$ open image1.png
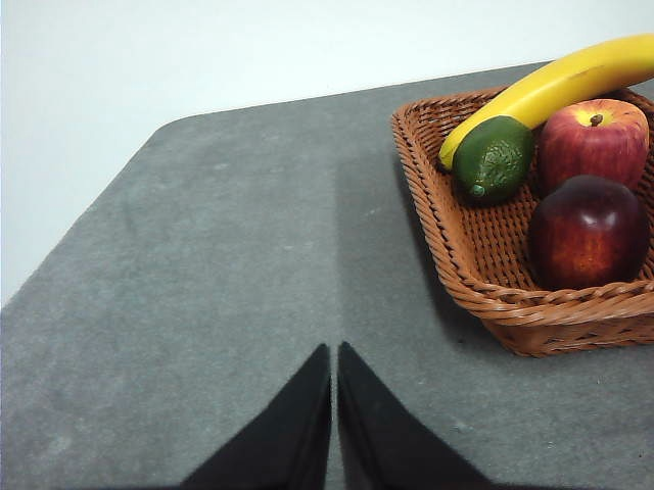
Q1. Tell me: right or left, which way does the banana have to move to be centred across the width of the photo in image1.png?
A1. Left

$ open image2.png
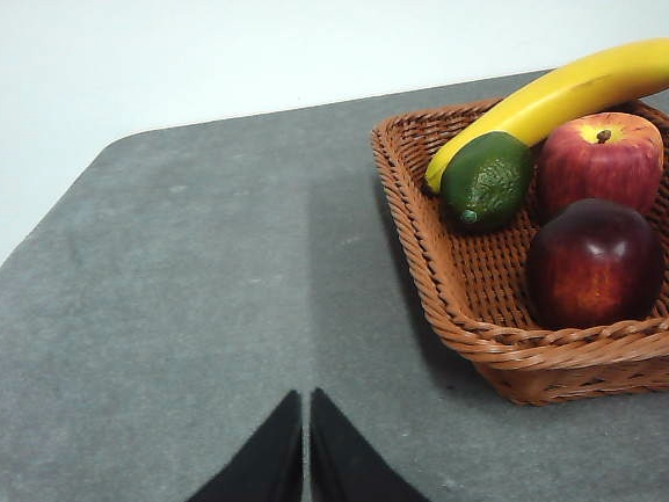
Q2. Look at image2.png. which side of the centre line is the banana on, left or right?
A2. Right

